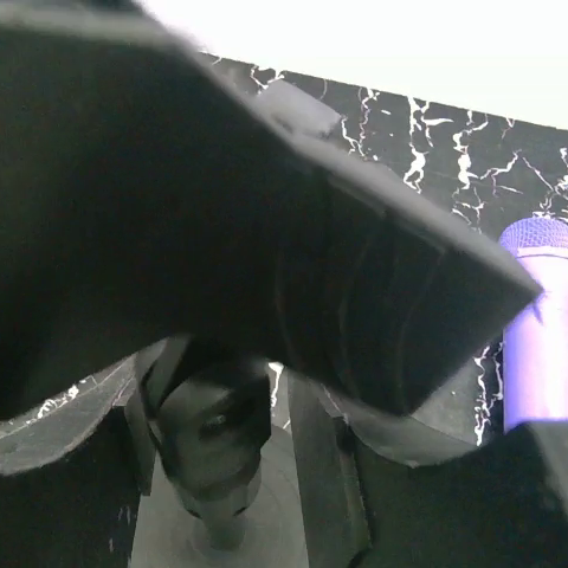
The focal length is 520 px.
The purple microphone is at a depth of 247mm.
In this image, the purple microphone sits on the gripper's right.
